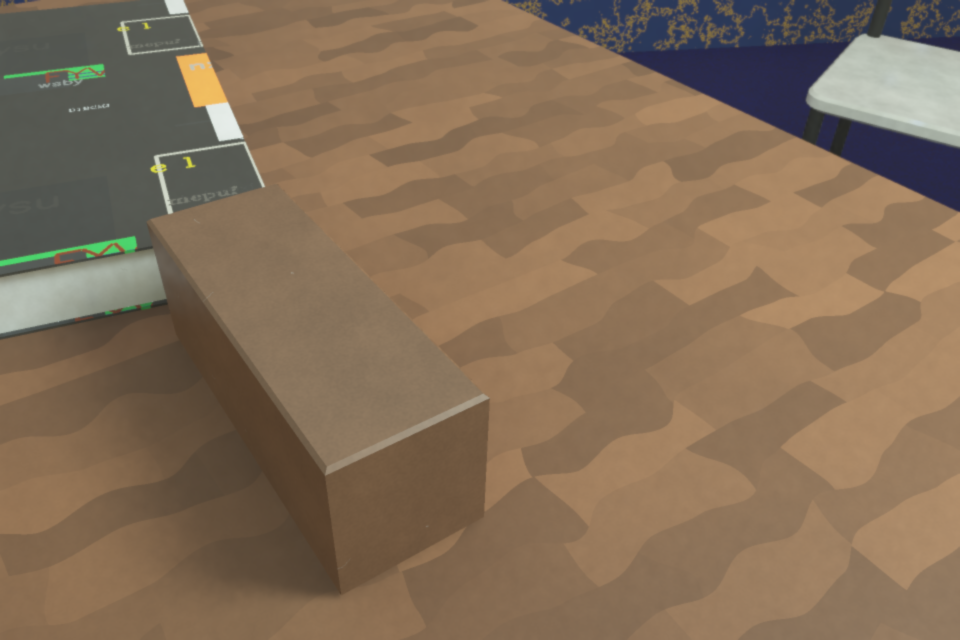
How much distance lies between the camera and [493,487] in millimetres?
221

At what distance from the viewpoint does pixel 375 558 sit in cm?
19.3

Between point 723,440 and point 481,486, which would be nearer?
point 481,486

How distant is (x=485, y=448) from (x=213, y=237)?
9.9 centimetres

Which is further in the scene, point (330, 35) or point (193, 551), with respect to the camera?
point (330, 35)

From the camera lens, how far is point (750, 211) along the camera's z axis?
335 millimetres

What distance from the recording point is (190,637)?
0.185 meters

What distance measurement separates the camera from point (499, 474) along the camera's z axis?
0.224 metres

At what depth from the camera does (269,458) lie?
0.681 ft

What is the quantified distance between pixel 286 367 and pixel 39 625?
8.0 centimetres

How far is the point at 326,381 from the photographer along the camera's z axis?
186 millimetres

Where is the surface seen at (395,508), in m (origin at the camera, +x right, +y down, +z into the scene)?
(-0.019, 0.043, 0.187)

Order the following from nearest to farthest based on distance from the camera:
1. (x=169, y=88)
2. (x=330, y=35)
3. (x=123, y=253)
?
(x=123, y=253) < (x=169, y=88) < (x=330, y=35)

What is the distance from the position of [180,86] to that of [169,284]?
153 mm

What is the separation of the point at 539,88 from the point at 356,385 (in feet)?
0.920

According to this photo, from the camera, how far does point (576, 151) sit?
1.220ft

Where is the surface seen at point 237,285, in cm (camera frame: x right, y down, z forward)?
(-6.3, -0.9, 21.3)

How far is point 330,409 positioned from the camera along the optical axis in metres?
0.179

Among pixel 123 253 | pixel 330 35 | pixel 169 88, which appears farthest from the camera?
pixel 330 35

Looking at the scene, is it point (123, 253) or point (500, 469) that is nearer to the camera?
point (500, 469)

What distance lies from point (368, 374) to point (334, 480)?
2.9 cm

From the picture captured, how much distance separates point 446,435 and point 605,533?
0.182ft

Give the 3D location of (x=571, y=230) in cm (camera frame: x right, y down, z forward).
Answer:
(3.5, -3.5, 32.0)
